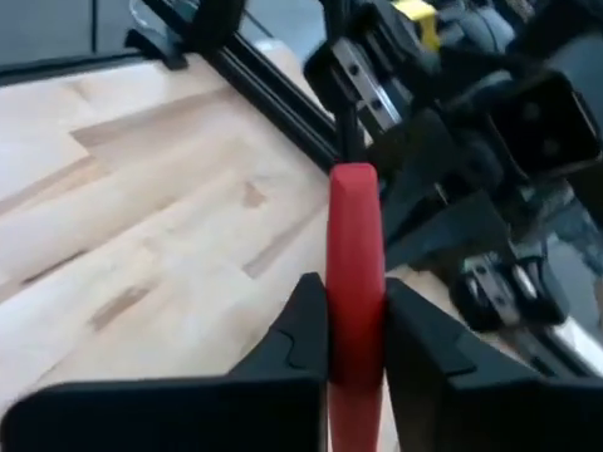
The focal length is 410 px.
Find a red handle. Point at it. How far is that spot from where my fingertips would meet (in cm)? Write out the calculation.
Where the fingertips would meet: at (363, 297), depth ~ 10.9 cm
Red handle: at (357, 275), depth ~ 8.9 cm
Forward = object depth - fingertip depth = 8.9 - 10.9 = -2.0 cm
Right of the fingertips ~ -0.3 cm
Down from the fingertips ~ -0.8 cm
Total distance = sqrt(forward**2 + right**2 + down**2) = sqrt((-2.0)**2 + (-0.3)**2 + (-0.8)**2) = 2.2 cm
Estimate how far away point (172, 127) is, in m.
0.36
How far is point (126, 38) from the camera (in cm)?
39.9
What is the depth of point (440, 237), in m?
0.18
